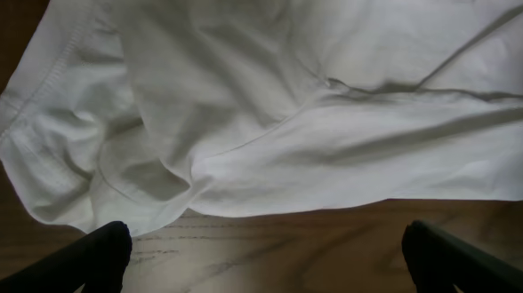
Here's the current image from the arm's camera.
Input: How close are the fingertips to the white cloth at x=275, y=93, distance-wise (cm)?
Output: 14.7
